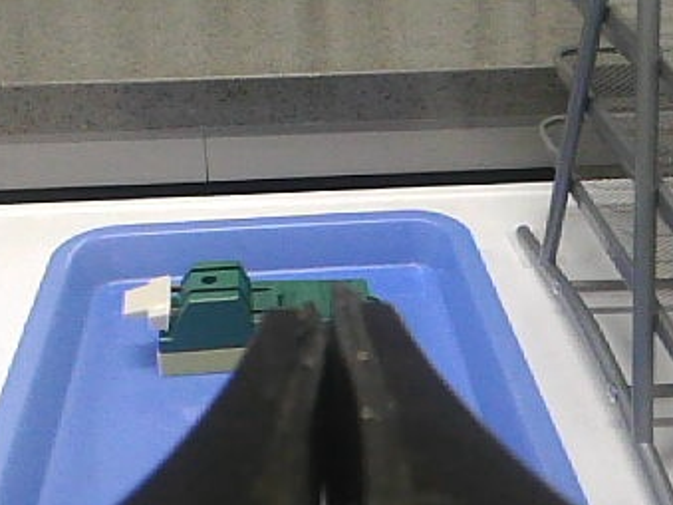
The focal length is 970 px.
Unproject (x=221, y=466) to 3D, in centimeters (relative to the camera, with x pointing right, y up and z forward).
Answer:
(-0.9, -1.7, 8.2)

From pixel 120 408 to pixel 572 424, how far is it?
0.238 meters

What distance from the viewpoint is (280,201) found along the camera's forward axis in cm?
73.9

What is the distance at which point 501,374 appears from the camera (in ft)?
1.663

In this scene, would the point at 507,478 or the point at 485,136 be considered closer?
the point at 507,478

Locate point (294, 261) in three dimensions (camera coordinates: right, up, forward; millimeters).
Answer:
(-28, -6, 645)

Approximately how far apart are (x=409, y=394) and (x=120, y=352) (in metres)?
0.497

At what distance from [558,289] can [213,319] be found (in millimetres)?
214

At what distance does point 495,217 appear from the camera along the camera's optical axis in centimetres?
71.0

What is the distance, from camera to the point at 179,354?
1.789 feet

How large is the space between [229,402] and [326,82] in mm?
630

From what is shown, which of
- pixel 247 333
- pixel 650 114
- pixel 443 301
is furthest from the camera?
pixel 443 301

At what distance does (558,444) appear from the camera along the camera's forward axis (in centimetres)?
45.9

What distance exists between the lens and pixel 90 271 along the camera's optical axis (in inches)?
24.53

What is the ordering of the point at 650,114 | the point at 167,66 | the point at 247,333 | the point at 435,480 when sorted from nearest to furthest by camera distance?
the point at 435,480
the point at 650,114
the point at 247,333
the point at 167,66

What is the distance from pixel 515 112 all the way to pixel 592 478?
32.3cm

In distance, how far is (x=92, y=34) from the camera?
79.1cm

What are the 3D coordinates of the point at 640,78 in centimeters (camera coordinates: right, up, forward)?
(13.6, 7.7, 43.1)

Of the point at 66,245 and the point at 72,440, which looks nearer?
the point at 72,440

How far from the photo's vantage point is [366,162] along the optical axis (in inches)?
29.63

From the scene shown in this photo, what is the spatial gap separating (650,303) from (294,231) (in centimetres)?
25.4

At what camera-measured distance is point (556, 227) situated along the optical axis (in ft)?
2.044
